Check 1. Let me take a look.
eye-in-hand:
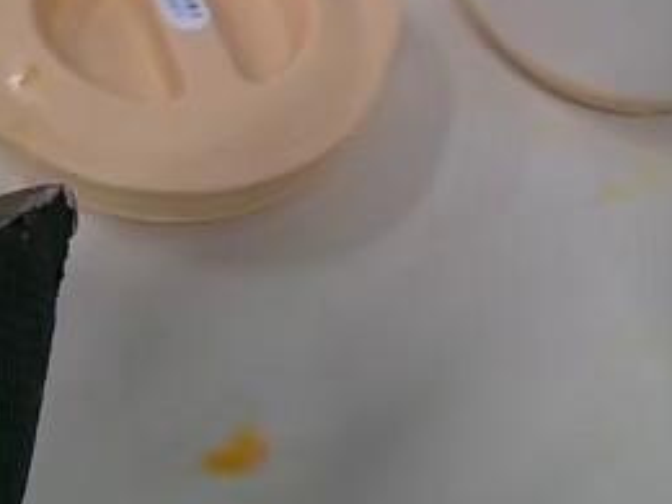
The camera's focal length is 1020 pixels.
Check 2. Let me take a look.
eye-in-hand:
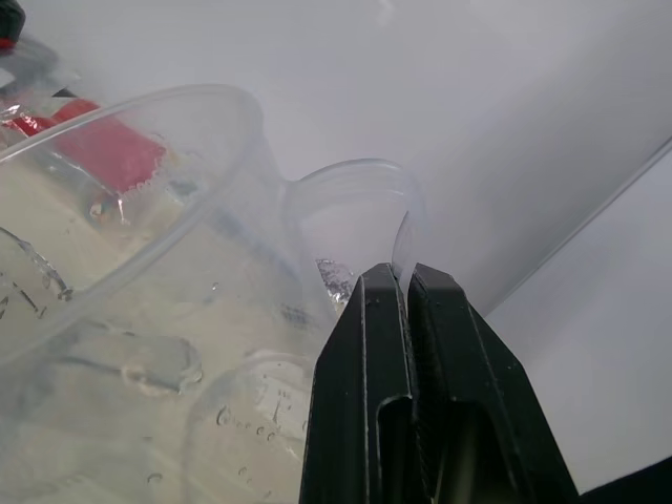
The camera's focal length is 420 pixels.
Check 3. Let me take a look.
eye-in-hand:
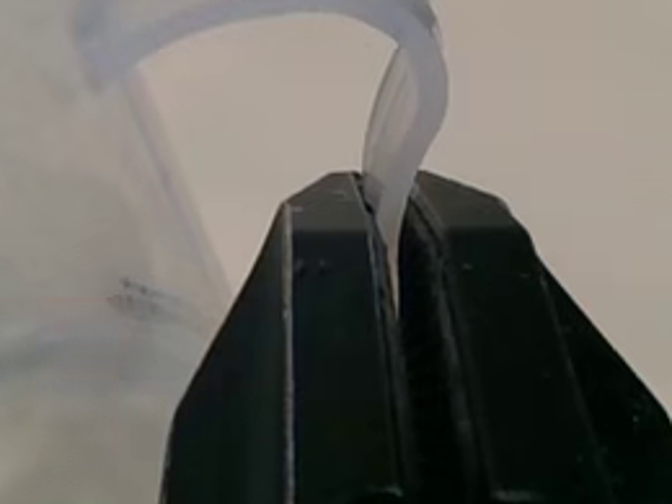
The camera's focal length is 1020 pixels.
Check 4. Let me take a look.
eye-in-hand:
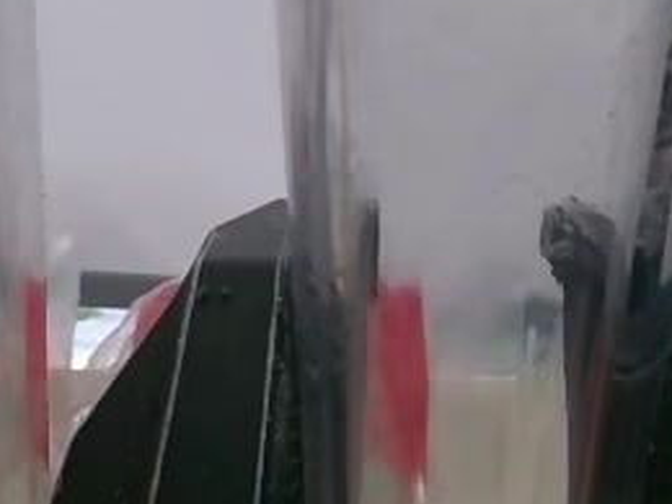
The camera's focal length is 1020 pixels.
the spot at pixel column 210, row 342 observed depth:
6.9 centimeters
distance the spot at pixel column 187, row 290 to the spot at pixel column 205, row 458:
1.8 centimeters
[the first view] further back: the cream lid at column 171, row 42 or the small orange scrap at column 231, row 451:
The cream lid
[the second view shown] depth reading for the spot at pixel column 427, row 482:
6.4 centimeters
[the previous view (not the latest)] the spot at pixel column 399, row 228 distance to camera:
8.3 centimeters
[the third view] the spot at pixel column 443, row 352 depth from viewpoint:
6.8 centimeters
